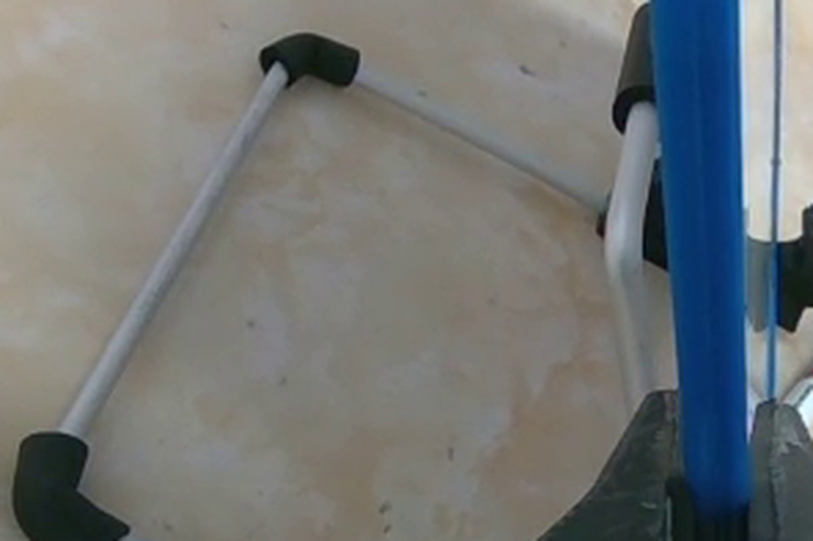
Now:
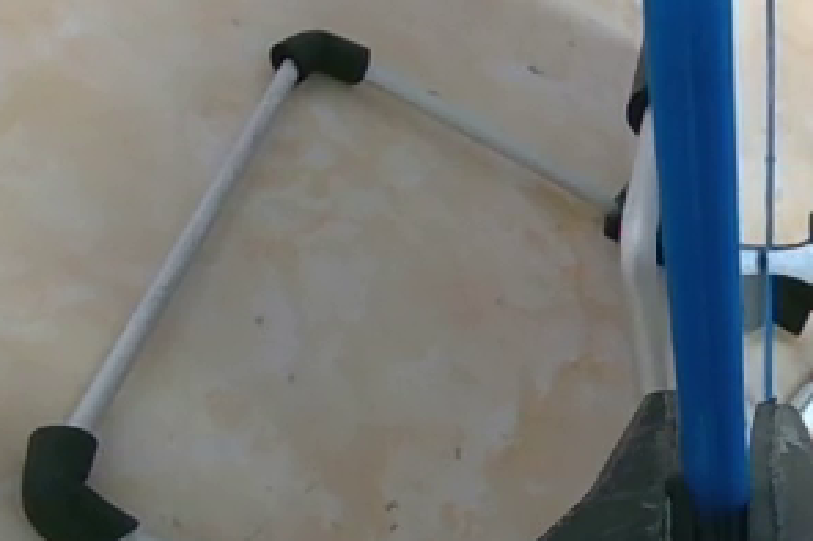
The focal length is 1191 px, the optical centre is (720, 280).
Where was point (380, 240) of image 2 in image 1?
[371, 242]
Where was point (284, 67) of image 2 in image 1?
[273, 70]
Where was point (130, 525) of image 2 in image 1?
[122, 531]
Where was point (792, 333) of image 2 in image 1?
[787, 330]
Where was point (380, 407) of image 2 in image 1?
[372, 410]
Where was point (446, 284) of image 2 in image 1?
[437, 285]
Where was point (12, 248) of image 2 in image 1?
[1, 255]
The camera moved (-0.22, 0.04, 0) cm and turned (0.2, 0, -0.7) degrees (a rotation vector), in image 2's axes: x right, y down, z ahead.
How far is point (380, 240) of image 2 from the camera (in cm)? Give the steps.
In image 1: (371, 242)
Lens distortion: small
With the camera's turn undone = (371, 242) rotated by (-0.2, 0, 0.7) degrees = (372, 242)
Parallax in x = 372 − 380 = -8 px, too small to triangulate
Depth by eye ≈ 28.8 cm
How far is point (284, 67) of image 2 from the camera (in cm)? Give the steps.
In image 1: (273, 70)
Lens distortion: small
With the camera's turn undone = (273, 70) rotated by (-0.2, 0, 0.7) degrees = (276, 69)
Parallax in x = 276 − 284 = -8 px, too small to triangulate
Depth by eye ≈ 29.9 cm
